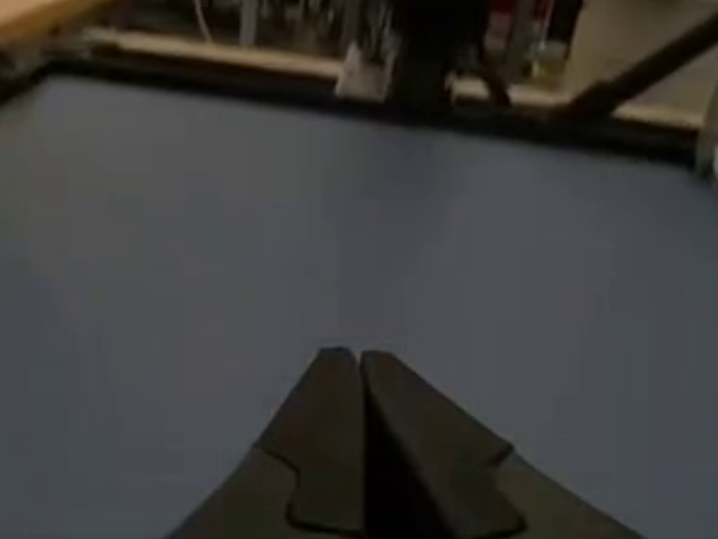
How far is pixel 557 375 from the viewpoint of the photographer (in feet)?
1.334

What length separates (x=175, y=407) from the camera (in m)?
0.342

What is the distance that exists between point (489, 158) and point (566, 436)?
36.3 cm

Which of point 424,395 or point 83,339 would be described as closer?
point 424,395

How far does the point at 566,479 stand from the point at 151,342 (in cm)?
20.2

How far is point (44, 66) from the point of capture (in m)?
0.731

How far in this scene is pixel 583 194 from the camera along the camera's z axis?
2.094 ft

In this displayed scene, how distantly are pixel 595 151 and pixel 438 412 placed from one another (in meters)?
0.688

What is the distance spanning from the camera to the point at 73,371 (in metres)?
0.354

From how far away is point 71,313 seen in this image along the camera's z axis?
0.396 metres

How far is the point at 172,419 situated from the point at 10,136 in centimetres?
36.3

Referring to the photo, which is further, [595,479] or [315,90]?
[315,90]

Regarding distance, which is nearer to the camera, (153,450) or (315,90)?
(153,450)

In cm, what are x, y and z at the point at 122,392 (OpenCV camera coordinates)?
(-10.6, 5.5, 34.5)

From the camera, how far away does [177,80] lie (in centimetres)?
74.5

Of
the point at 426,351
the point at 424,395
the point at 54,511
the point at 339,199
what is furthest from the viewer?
the point at 339,199

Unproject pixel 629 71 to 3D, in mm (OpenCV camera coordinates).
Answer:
(245, -181, 727)

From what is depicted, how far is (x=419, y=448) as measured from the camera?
0.078 metres

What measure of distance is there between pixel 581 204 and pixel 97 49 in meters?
0.501

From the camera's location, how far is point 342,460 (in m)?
0.073

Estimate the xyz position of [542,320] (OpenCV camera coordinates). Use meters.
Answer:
(0.104, 0.029, 0.456)

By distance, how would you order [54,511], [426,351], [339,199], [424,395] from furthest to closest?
[339,199]
[426,351]
[54,511]
[424,395]

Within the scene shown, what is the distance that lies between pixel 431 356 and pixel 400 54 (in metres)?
0.397
